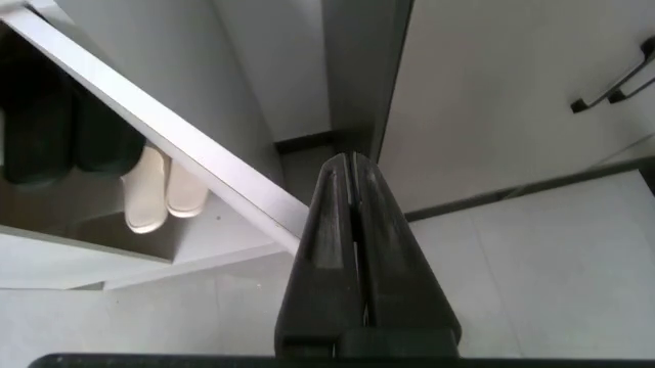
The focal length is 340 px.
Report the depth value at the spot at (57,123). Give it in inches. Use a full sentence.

The camera is separated from the spot at (57,123) by 15.9 inches.

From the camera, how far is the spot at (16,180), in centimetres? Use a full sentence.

Relative to the camera, the spot at (16,180) sits at a depth of 38.7 centimetres.

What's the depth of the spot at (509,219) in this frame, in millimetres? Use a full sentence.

The range from the camera to the spot at (509,219) is 1015 millimetres.

